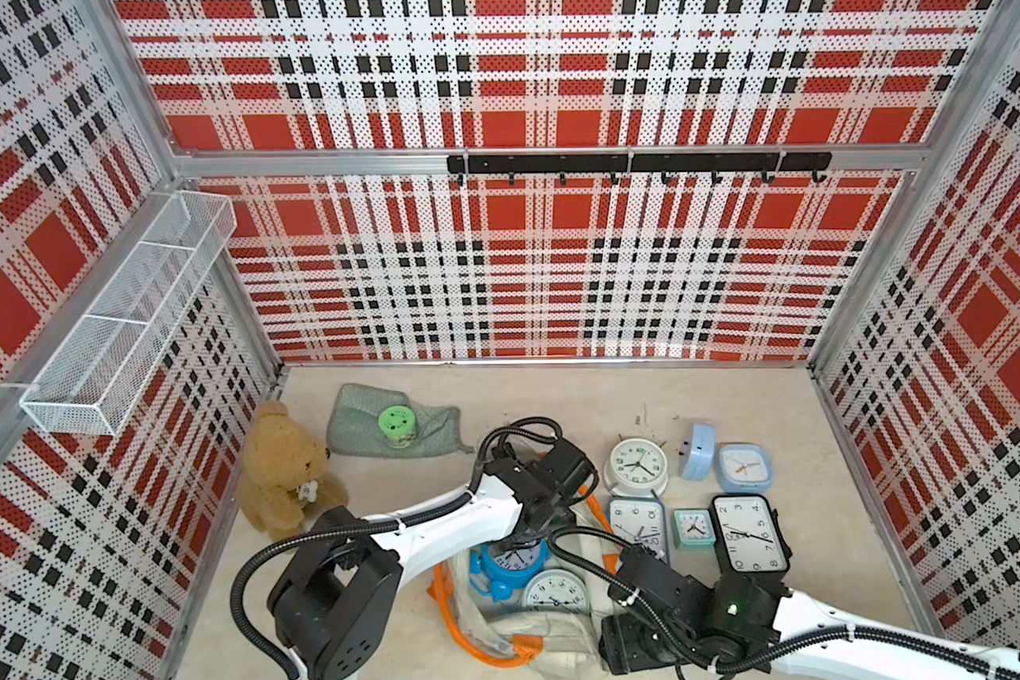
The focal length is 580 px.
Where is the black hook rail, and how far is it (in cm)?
(769, 163), 90.5 cm
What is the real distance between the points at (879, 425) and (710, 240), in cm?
46.9
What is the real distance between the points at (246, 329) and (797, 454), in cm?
108.7
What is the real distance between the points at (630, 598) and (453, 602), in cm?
25.9
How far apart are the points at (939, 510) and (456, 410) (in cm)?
84.2
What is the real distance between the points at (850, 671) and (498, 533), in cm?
34.4
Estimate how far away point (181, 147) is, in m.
0.893
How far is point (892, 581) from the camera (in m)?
0.938
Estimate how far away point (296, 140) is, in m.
0.903
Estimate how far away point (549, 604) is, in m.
0.861
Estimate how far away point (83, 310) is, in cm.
71.0
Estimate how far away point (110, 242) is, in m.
0.795
